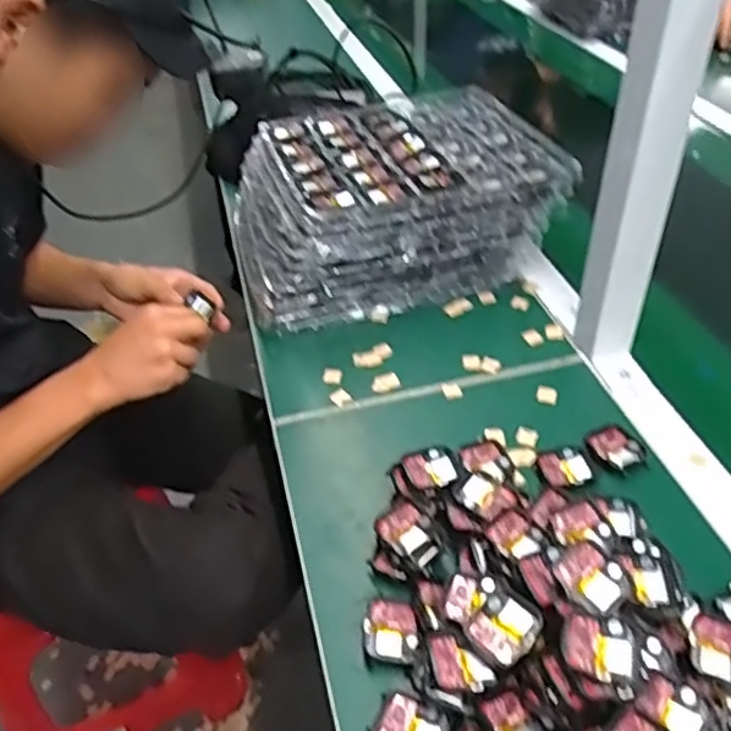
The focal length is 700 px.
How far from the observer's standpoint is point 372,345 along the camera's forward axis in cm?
70.7

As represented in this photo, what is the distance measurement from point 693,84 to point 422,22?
211.8cm

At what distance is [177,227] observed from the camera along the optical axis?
2.035m

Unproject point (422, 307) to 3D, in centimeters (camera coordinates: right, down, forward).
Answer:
(6.0, -6.2, 74.3)

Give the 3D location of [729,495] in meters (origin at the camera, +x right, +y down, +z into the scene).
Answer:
(0.281, 0.101, 0.542)

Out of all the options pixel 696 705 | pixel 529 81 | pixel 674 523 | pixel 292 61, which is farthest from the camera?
pixel 529 81

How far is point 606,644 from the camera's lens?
0.399 m

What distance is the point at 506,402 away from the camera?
0.638 meters

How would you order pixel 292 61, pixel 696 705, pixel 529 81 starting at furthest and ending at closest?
pixel 529 81
pixel 292 61
pixel 696 705

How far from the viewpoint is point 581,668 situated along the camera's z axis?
389 mm

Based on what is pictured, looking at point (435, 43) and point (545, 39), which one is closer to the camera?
point (545, 39)

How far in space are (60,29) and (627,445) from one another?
56.0cm

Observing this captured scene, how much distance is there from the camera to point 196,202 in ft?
6.940

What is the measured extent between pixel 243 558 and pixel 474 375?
26.4 centimetres

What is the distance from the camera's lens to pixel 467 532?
0.504m

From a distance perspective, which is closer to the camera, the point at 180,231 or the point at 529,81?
the point at 180,231

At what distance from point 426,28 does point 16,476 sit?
86.54 inches

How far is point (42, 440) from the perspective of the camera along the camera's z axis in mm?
654

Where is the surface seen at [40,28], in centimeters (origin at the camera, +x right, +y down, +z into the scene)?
(-25.1, -26.1, 54.2)

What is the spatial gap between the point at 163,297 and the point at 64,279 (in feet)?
0.681

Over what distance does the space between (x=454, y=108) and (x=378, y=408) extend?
1.391 ft

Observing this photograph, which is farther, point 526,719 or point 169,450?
point 169,450

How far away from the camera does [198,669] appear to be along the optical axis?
1129 millimetres
